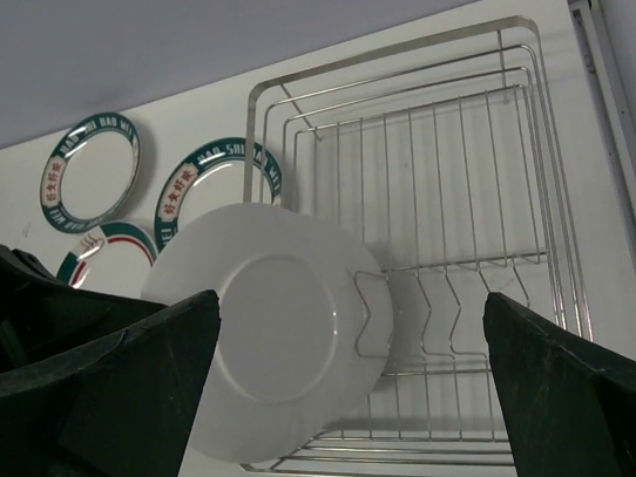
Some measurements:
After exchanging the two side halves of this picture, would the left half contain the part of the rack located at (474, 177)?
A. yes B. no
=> A
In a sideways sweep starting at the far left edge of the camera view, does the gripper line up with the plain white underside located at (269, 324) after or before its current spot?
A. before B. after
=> A
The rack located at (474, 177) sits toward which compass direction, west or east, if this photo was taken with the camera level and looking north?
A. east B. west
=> A
